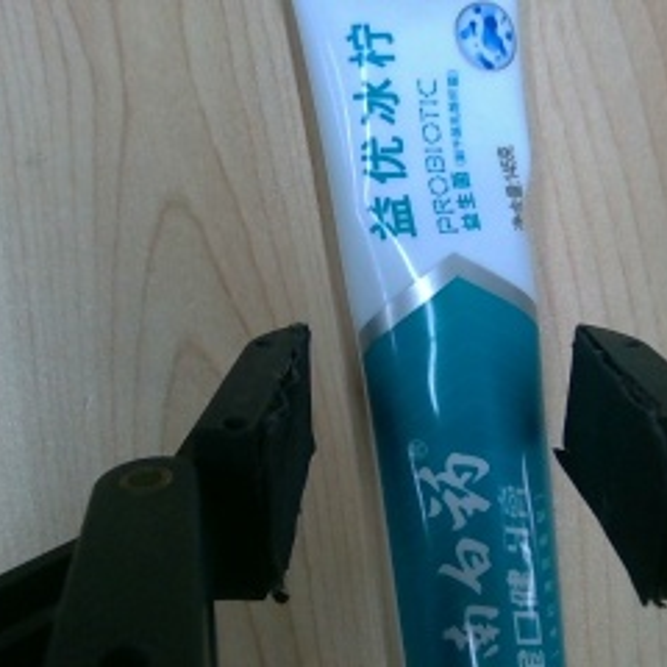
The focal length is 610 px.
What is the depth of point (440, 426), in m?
0.104
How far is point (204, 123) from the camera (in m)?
0.118
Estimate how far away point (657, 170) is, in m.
0.126
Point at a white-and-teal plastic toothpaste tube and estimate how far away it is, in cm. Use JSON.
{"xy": [415, 65], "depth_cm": 10.7}
